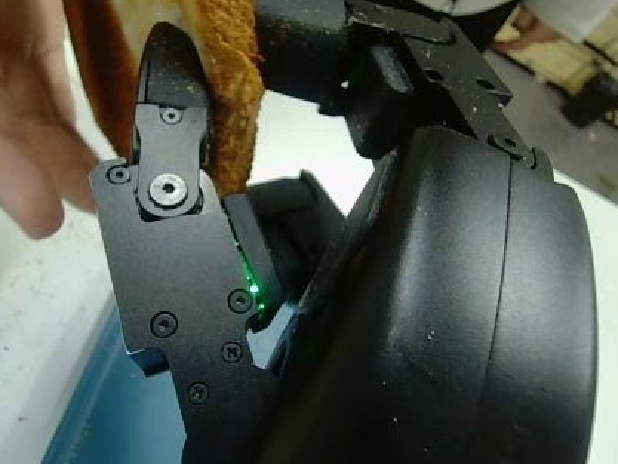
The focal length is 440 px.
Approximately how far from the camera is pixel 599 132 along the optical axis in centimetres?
276.3

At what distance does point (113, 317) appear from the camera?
0.671 ft

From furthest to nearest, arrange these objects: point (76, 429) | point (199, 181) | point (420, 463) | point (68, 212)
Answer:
point (68, 212), point (76, 429), point (199, 181), point (420, 463)

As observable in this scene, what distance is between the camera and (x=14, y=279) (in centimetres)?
19.5

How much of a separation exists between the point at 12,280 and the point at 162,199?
16.7cm

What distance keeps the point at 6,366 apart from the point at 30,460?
0.127 feet

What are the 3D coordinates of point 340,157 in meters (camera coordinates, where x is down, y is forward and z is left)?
(-0.062, 0.374, -0.026)

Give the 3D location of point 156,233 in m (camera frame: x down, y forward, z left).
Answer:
(0.000, 0.071, 0.025)

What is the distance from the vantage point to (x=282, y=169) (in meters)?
0.34

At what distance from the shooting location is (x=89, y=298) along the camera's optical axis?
0.21 meters

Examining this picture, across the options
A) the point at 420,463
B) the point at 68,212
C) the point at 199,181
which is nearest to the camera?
the point at 420,463

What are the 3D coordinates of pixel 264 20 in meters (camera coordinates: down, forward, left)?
(-0.045, 0.094, 0.009)

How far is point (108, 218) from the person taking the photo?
7.1 centimetres

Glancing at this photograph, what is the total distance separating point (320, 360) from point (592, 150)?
299.0 cm

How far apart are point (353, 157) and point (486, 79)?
11.13 inches

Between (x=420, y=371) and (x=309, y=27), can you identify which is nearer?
(x=420, y=371)

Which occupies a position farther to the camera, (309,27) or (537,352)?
(309,27)

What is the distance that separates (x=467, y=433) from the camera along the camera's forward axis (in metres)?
0.06

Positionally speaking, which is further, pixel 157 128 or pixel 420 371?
pixel 157 128

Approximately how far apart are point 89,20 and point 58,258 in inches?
5.55

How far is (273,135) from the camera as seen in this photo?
349 millimetres

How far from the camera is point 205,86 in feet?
0.28
